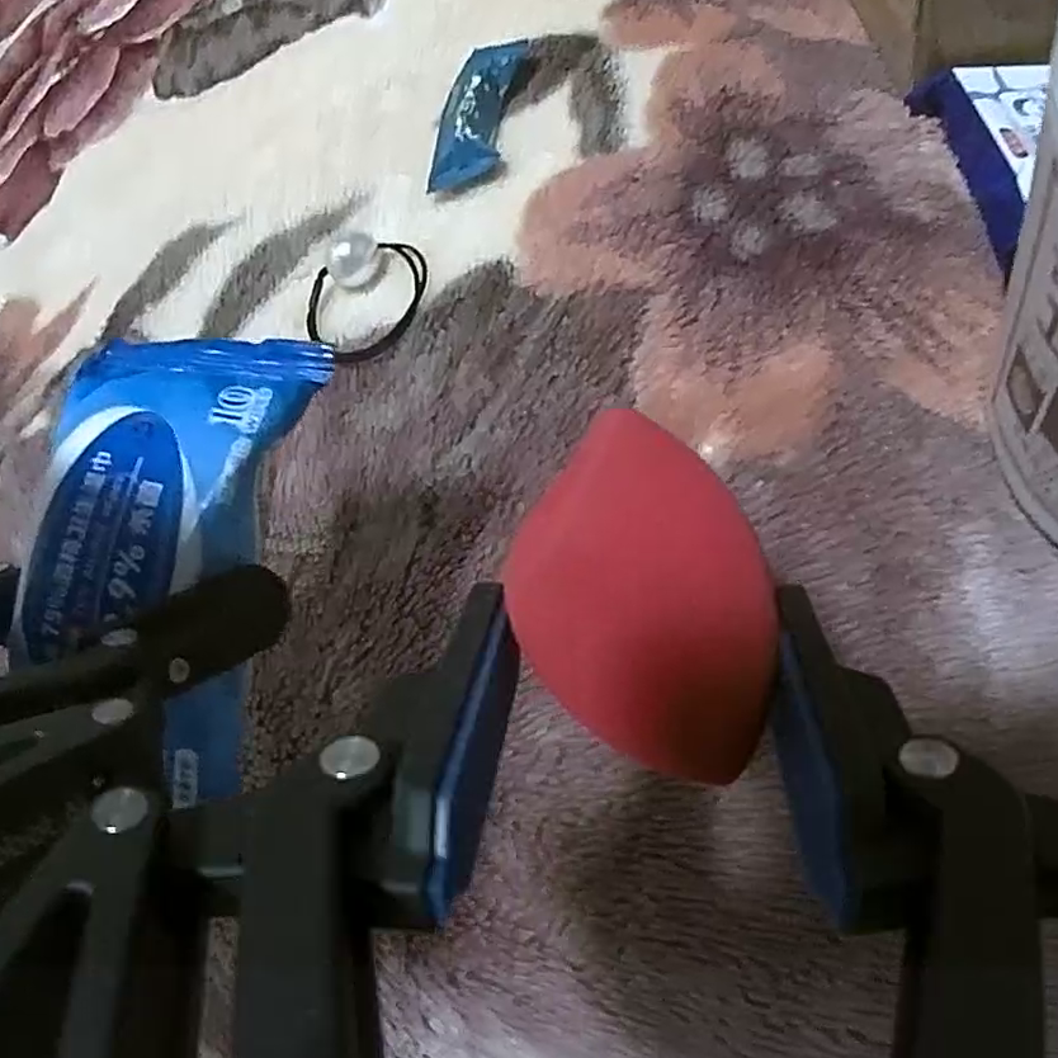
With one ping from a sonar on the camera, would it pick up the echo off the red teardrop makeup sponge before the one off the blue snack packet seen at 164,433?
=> yes
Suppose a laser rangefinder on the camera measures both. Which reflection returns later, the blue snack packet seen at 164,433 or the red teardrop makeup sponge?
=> the blue snack packet
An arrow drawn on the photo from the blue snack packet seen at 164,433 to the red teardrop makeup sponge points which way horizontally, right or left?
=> right
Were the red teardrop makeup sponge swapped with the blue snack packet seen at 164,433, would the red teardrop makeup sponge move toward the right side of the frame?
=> no
